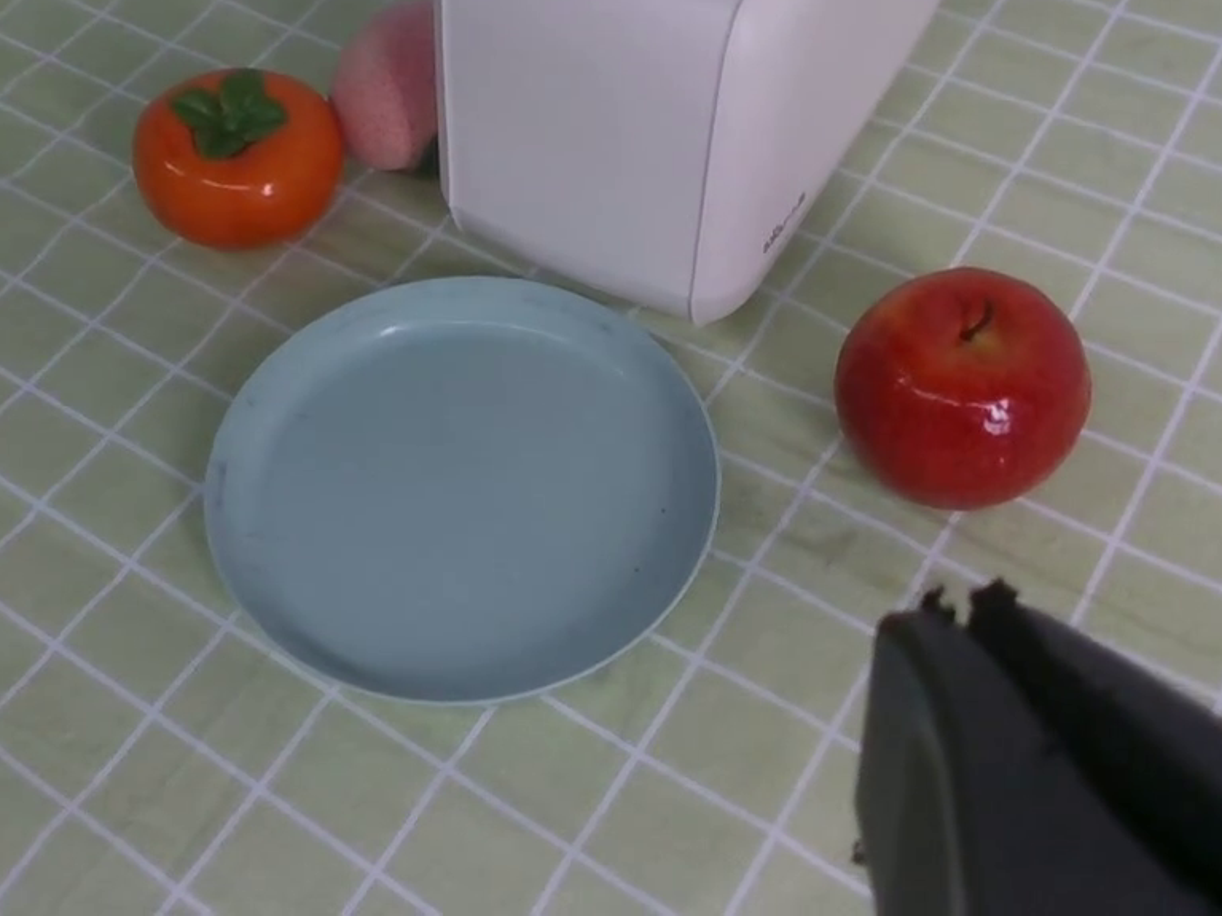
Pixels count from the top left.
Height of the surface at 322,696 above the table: 0.000 m
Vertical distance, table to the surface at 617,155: 0.101 m
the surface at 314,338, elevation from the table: 0.019 m
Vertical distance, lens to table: 0.452 m
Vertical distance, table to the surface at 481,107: 0.103 m
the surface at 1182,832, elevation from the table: 0.373 m
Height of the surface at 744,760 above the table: 0.000 m
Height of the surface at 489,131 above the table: 0.092 m
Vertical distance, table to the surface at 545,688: 0.016 m
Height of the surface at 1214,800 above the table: 0.376 m
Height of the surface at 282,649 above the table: 0.016 m
